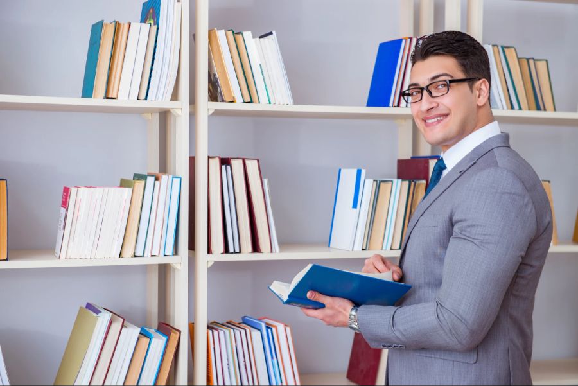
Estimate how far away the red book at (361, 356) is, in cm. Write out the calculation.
Endpoints: (361, 335), (352, 382)
Actual size: about 18.1 cm
Size in pixels = sqrt((361 - 352)^2 + (382 - 335)^2) = 48 px
Focal length: about 640 px
Depth = focal length * actual size / size in pixels = 640 * 18.1 / 48 = 241.3 cm
